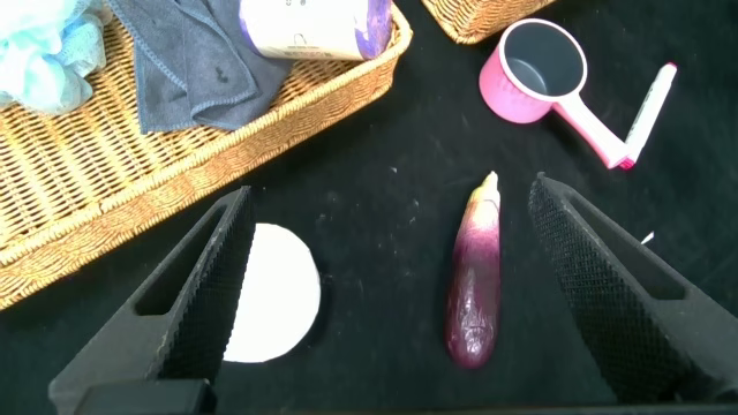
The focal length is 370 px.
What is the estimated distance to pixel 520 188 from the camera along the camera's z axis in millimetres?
356

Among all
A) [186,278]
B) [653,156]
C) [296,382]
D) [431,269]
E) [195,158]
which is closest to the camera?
[186,278]

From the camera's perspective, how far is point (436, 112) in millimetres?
366

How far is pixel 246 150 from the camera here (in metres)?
0.285

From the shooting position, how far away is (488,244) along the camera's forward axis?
29.8cm

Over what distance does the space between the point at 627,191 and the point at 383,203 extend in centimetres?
25.4

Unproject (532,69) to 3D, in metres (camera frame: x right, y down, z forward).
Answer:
(0.175, -0.140, 0.380)

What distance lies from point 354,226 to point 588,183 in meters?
0.241

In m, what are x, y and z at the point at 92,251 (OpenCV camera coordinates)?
(-0.202, 0.034, 0.278)

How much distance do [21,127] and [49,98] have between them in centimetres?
5.6

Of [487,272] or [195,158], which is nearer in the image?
[195,158]

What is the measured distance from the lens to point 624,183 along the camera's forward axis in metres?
0.376

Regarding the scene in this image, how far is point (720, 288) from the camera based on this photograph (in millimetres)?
361

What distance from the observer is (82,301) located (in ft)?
0.911

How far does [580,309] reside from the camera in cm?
9.5

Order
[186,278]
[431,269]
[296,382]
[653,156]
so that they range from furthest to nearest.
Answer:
[653,156] > [431,269] > [296,382] > [186,278]

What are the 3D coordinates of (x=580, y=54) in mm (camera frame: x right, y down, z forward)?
(202, -140, 341)

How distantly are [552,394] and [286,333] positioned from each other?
22.5 cm

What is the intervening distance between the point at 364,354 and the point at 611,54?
0.426m

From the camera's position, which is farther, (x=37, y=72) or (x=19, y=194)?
(x=19, y=194)

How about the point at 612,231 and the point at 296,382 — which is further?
the point at 296,382

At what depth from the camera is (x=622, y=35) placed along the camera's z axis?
43.3cm

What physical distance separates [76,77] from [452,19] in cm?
34.1
